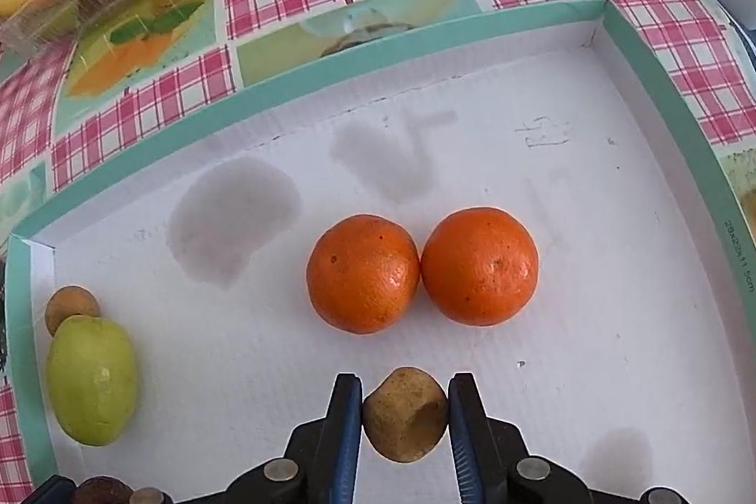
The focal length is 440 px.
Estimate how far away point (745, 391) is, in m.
0.127
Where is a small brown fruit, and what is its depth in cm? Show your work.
Position in the image: (406, 424)
Opposite edges: (374, 448), (439, 384)
Apparent span = sqrt((439 - 374)**2 + (448 - 384)**2) = 91 px
True span ~ 2.5 cm
Depth = focal length * true span / apparent span = 440 * 2.5 / 91 = 12.1 cm
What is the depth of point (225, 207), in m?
0.164
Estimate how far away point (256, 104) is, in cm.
14.9
